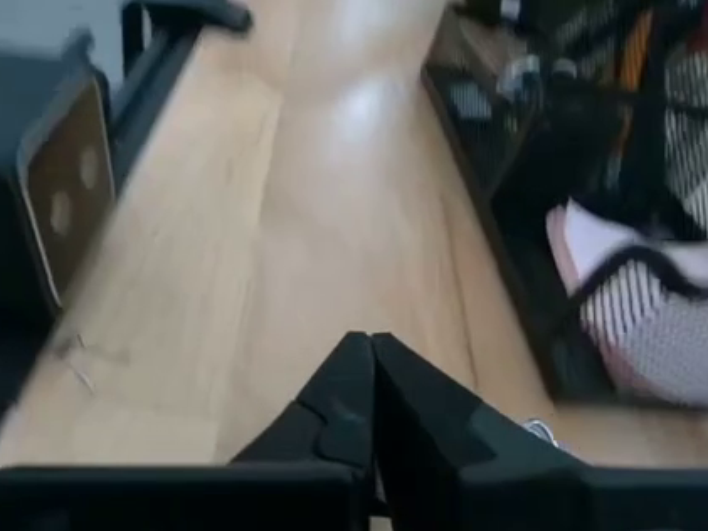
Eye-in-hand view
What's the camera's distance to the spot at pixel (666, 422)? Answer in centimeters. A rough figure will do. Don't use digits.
Seventeen centimetres.
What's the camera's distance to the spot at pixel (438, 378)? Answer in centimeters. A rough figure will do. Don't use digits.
Eight centimetres.
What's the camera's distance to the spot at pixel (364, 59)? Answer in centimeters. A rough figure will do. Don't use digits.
Twenty-nine centimetres.
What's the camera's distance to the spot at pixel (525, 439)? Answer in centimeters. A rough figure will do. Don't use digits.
Six centimetres.
